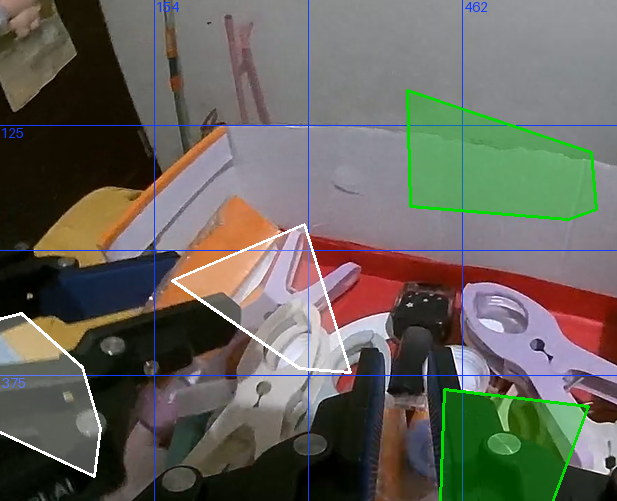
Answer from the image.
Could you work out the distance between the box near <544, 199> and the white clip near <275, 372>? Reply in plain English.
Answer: About 6.1 inches, straight-line.
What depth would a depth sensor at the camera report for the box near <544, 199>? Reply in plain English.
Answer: 7.3 inches from the camera.
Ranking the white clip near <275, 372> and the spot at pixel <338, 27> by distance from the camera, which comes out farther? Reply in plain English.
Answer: The spot at pixel <338, 27> is more distant.
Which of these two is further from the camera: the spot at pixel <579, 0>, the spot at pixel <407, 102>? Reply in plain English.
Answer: Farther: the spot at pixel <407, 102>
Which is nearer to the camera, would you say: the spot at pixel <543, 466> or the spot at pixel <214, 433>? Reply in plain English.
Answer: The spot at pixel <543, 466> is the nearer one.
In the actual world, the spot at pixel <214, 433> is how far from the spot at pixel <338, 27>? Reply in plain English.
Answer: It's about 44.9 inches.
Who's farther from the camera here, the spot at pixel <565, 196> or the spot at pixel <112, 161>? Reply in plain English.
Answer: The spot at pixel <112, 161>.
